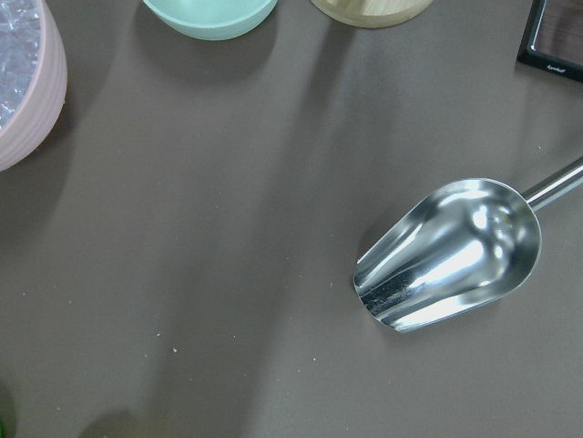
Depth to pixel x=448, y=221, please. (in millimetres) No need to be exact.
346 mm

Please tell me the depth of pixel x=371, y=135 as seen from the camera. (in millimetres) No need to be exact.
380 mm

What is the true 3D distance from pixel x=171, y=297 to pixel x=83, y=88 in millimetres? No need to be exact.
209 mm

Q: distance between pixel x=371, y=135 and pixel x=20, y=325 in millimetres? No need to be exact.
347 mm

